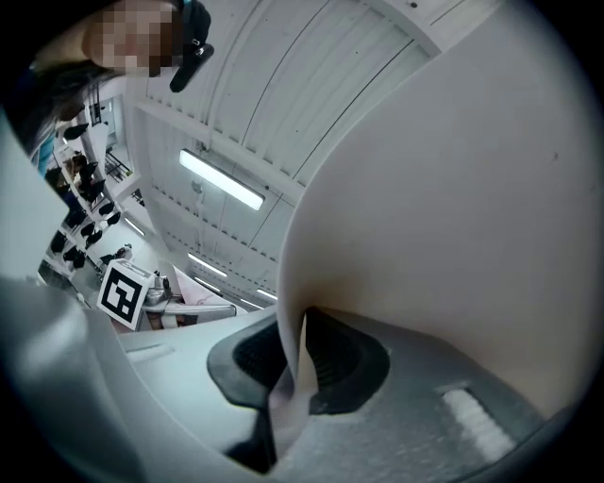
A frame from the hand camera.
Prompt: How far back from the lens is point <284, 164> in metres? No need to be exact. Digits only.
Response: 1.5

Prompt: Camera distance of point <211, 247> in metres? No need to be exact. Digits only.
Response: 3.4

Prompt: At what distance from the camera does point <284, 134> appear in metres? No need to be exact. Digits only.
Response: 1.2

